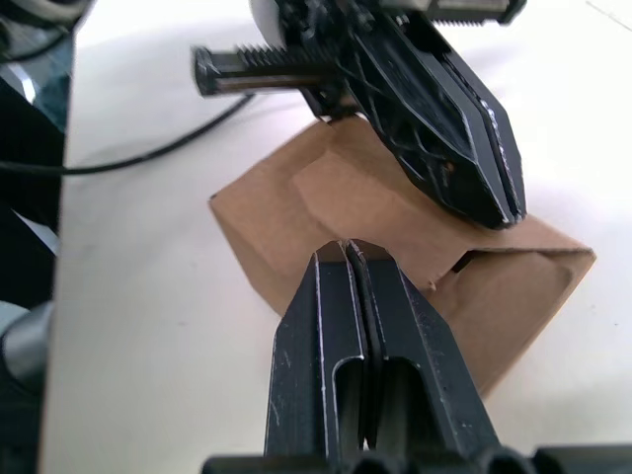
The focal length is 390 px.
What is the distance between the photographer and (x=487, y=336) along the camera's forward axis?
94mm

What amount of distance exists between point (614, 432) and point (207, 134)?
0.792 ft

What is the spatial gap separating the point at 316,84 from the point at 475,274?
0.272 feet

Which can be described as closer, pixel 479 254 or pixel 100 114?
pixel 479 254

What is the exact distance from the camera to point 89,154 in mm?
252

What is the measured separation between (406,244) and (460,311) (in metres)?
0.022

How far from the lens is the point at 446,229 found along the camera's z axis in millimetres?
106

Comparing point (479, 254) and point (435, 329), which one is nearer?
point (435, 329)

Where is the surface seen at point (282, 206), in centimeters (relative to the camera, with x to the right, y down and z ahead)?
(-1.1, -0.9, 12.7)

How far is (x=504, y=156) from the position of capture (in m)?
0.101

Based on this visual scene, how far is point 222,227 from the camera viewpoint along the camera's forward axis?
138 millimetres

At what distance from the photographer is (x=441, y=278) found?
0.105 metres

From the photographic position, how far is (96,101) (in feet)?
0.930

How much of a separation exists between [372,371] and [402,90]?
0.079 meters

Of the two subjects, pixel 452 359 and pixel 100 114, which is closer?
pixel 452 359

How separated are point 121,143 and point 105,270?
0.311ft

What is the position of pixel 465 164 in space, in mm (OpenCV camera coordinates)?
(38, -18, 98)

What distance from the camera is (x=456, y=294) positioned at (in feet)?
0.333

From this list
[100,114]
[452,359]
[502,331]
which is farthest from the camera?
[100,114]

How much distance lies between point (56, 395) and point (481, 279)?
180 millimetres

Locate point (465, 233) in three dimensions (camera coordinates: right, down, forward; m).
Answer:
(0.040, 0.000, 0.104)

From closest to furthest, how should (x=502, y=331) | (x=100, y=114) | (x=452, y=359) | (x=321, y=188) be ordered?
(x=452, y=359), (x=502, y=331), (x=321, y=188), (x=100, y=114)

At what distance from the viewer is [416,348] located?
62 millimetres
